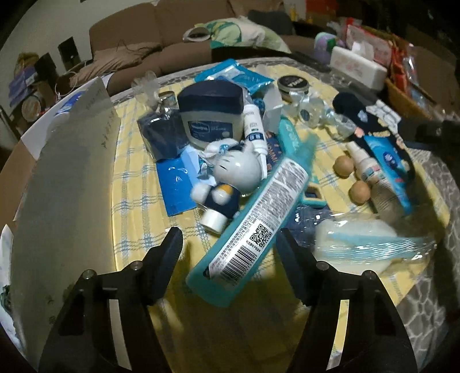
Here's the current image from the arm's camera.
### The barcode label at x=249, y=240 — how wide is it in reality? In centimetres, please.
2.3cm

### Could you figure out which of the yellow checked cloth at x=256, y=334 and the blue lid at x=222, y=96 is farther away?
the blue lid

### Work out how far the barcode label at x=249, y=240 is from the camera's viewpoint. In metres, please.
0.111m

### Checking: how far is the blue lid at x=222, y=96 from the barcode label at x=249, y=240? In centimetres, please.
12.8cm

